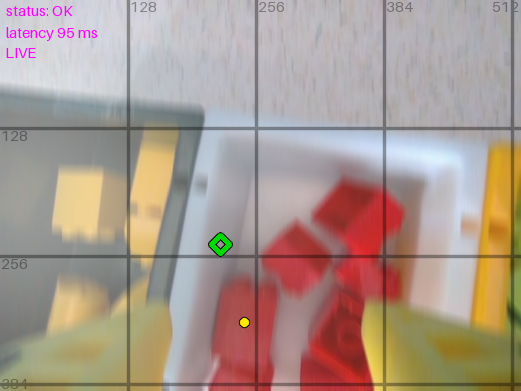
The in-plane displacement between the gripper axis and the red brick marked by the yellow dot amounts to 1.1 centimetres to the left and 6.6 centimetres down.
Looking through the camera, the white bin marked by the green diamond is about 16.6 centimetres away.
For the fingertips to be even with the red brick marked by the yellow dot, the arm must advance 5.9 centimetres.
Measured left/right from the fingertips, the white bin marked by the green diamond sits 2.3 centimetres to the left.
